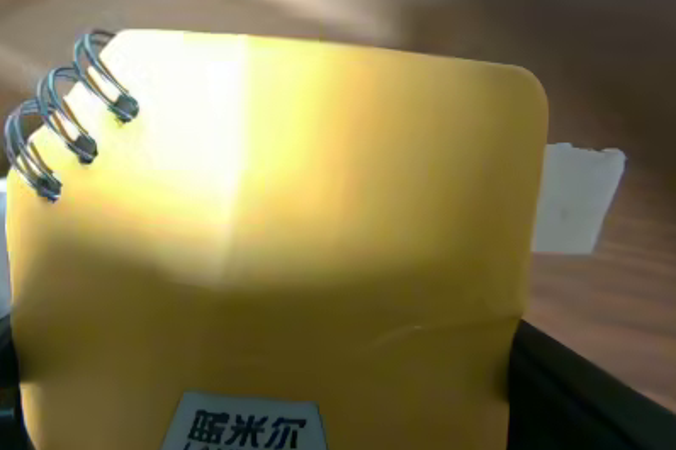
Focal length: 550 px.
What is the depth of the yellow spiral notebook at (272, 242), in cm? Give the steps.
Actual span ≈ 8.0 cm
Opposite edges: (7, 242), (529, 242)
Span in pixels = 529 − 7 = 522 px
Distance = focal length × actual span / span in pixels = 550 × 8.0 / 522 = 8.4 cm
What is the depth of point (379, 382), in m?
0.080
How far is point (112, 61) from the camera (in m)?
0.084
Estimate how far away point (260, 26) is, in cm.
32.9
